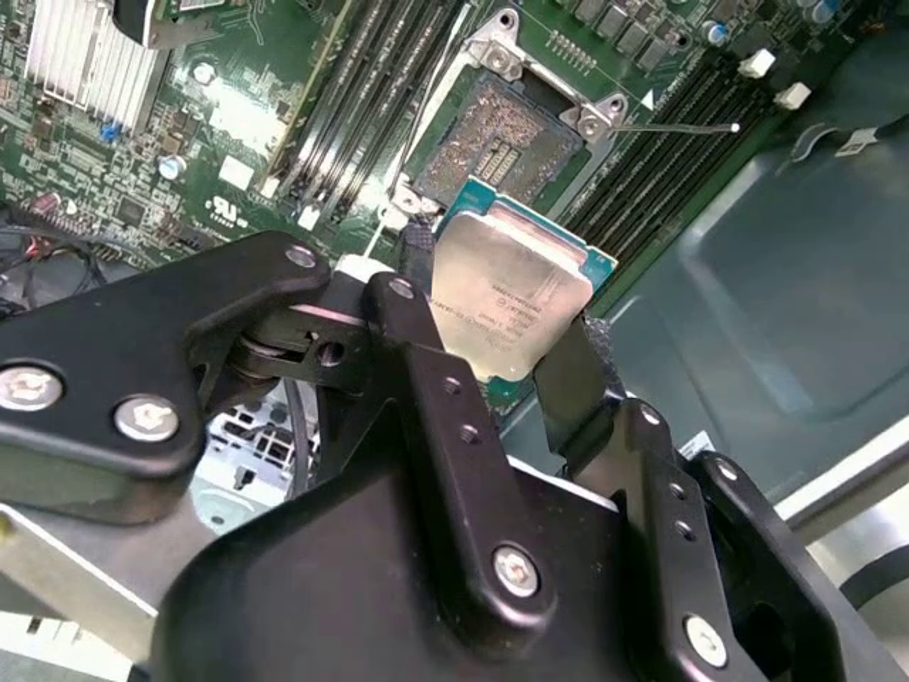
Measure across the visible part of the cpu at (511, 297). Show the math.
True size ≈ 4.1 cm
Opposite edges: (434, 250), (564, 329)
Size in pixels = √((564 − 434)² + (329 − 250)²) = 152 px
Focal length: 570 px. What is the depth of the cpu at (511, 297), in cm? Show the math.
Depth = focal length × true size / size in pixels = 570 × 4.1 / 152 = 15.4 cm
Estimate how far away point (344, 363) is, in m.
0.106
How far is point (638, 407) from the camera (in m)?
0.122
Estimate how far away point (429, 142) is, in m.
0.240
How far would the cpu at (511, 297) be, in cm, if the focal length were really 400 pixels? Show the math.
Depth = focal length × true size / size in pixels = 400 × 4.1 / 152 = 10.8 cm
